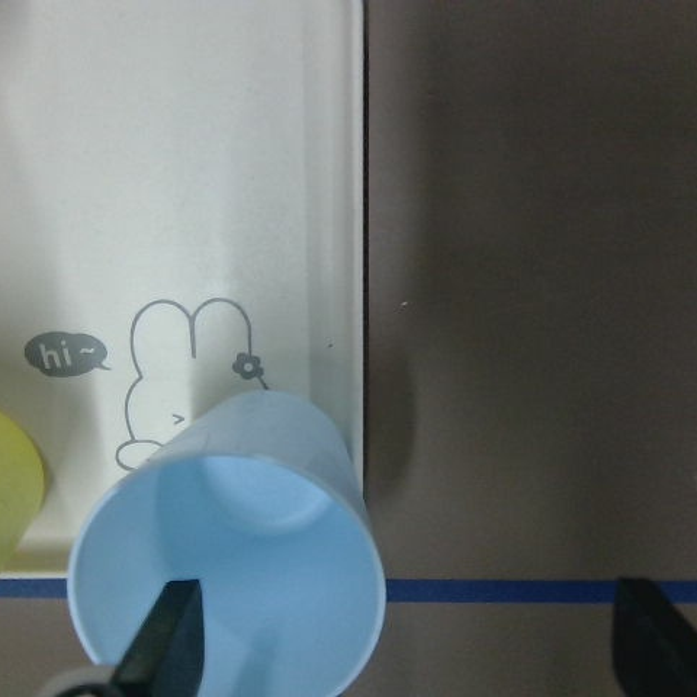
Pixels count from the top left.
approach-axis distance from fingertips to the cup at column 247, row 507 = 7 centimetres
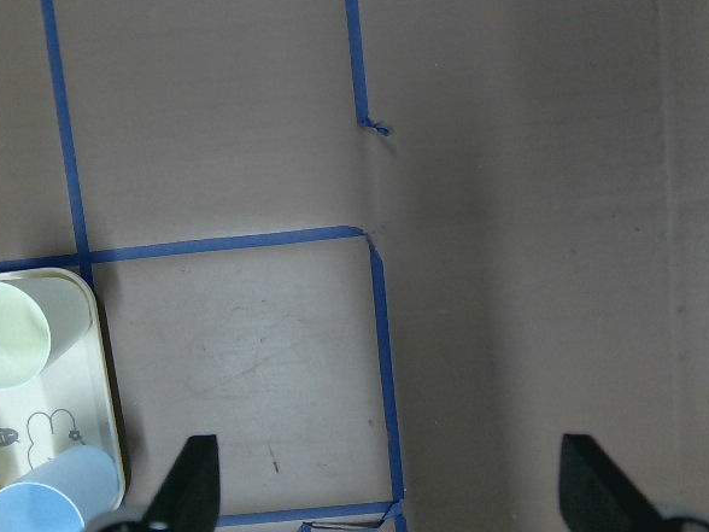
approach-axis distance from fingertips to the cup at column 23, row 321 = 30 centimetres
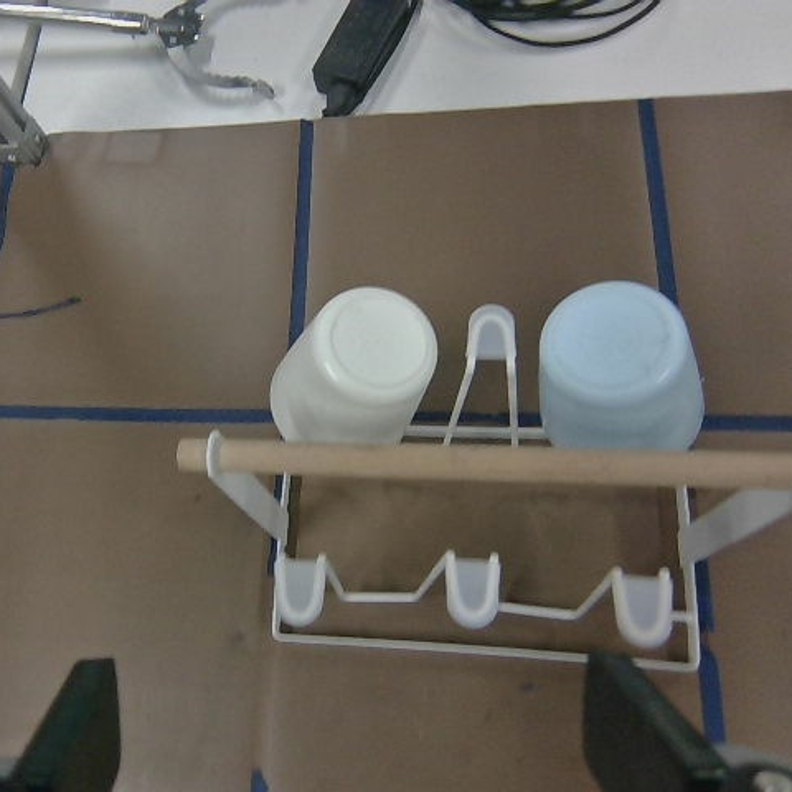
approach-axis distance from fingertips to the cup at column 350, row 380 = 17 centimetres
